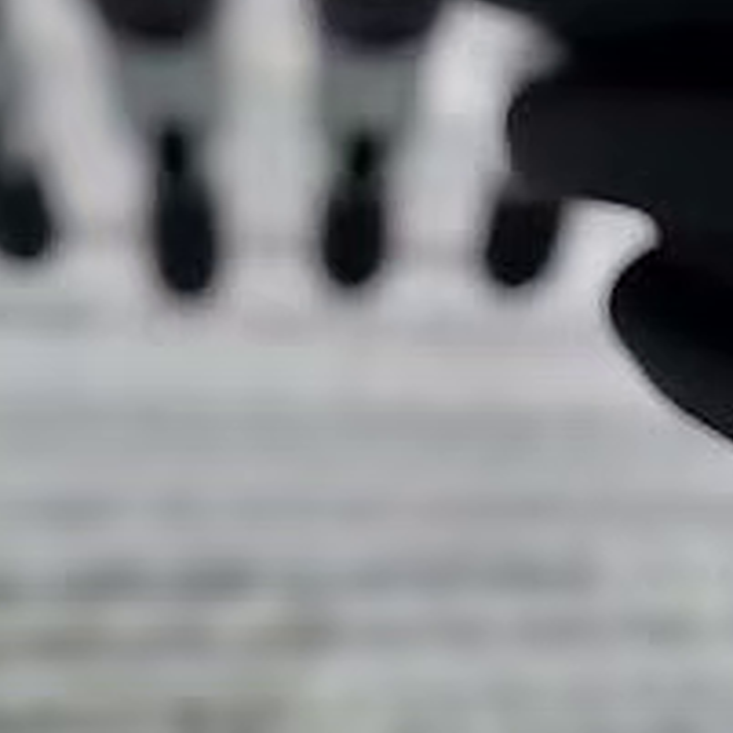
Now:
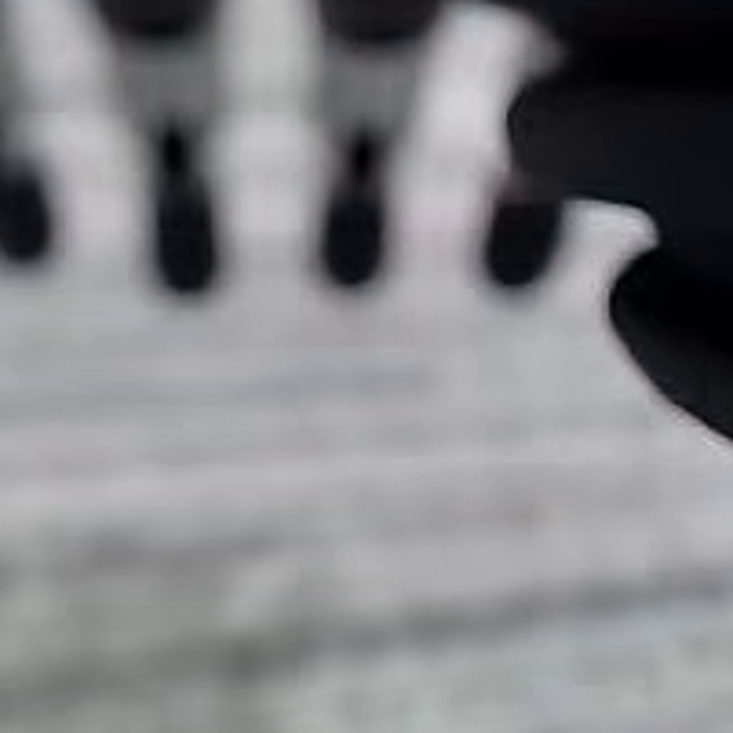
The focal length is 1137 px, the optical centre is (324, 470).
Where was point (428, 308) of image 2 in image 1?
[588, 494]
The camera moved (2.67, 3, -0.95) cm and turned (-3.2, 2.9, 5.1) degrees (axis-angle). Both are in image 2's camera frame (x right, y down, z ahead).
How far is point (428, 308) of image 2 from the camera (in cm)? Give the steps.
In image 1: (588, 494)
Lens distortion: small
Corrected for the turn = (588, 494) rotated by (3.2, -2.9, -5.1) degrees = (527, 410)
Disparity in y = 410 - 308 = 102 px
Pixels from centre = 410 - 470 = -60 px
Depth = (focal length * move down - pixels from centre * move ahead) / disparity = (1137 * 3 - (-60) * (-0.95)) / 102 = (3411 - 57) / 102 = 3354 / 102 = 32.9 cm
